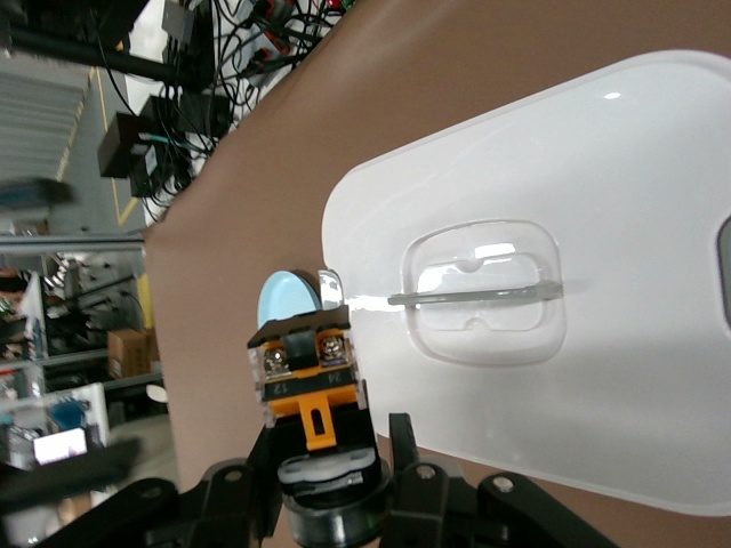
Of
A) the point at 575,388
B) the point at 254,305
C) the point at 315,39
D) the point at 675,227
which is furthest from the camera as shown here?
the point at 254,305

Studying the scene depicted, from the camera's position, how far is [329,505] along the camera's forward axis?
0.120 m

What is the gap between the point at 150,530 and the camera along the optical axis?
0.101m

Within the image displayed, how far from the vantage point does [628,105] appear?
0.226m

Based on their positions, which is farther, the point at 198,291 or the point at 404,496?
the point at 198,291

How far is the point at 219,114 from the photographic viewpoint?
0.888 metres

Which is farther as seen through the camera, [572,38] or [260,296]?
[260,296]

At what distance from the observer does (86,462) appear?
24.0cm

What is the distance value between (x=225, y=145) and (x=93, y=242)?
61.9 centimetres

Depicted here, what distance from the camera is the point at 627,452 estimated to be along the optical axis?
238 millimetres

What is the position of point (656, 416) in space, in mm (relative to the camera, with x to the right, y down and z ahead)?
(149, 73, 227)

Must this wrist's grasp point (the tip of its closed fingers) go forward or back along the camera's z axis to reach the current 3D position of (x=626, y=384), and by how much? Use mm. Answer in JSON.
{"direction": "forward", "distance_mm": 72}

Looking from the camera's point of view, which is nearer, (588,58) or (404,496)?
(404,496)

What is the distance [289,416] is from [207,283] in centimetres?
92.2

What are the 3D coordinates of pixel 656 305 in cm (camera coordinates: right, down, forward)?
(14.7, 1.5, 22.3)

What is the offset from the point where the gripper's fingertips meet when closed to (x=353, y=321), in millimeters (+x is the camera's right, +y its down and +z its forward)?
(-2, -19, 233)

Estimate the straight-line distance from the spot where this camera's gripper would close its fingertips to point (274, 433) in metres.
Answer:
0.042

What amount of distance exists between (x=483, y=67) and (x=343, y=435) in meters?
0.439

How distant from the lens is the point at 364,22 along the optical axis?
57.5cm

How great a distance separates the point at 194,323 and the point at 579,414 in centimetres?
96.8

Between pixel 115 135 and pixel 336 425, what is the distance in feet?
3.940

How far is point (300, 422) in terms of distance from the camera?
12.7 centimetres

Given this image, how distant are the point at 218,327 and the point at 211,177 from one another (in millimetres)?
321

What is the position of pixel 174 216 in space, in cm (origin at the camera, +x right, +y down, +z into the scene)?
(-48.8, -15.0, 110.7)

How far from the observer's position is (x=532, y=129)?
10.43 inches

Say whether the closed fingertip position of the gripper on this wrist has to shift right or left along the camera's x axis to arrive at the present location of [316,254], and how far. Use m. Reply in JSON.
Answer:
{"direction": "left", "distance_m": 0.067}

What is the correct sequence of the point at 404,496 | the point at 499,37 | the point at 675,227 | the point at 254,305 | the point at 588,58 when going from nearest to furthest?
the point at 404,496 < the point at 675,227 < the point at 588,58 < the point at 499,37 < the point at 254,305
